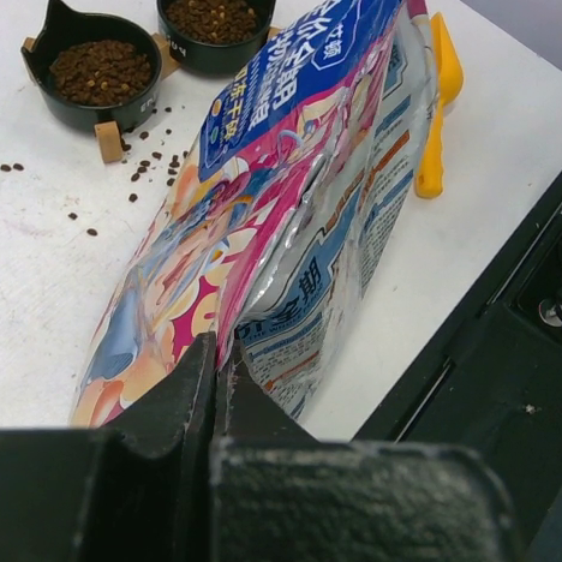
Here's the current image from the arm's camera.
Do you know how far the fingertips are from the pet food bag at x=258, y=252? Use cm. It's 3.2 cm.
